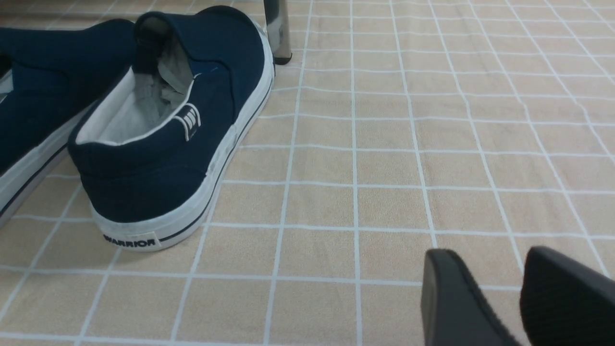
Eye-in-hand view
A string stretched from the point at (290, 116) to the point at (259, 212) would measure one hundred eight millimetres.
The depth at the point at (552, 151) is three hundred twenty-eight millimetres.
The point at (163, 80) lies at a distance from the point at (552, 151) of about three hundred millimetres.
The photo places the point at (259, 212) at a depth of two hundred eighty-six millimetres.
Out of the point at (582, 125) and the point at (209, 213), the one further from the camera is the point at (582, 125).
In this image, the depth of the point at (221, 228) is roughly two hundred seventy-seven millimetres.
The depth of the point at (290, 116) is three hundred sixty-three millimetres.
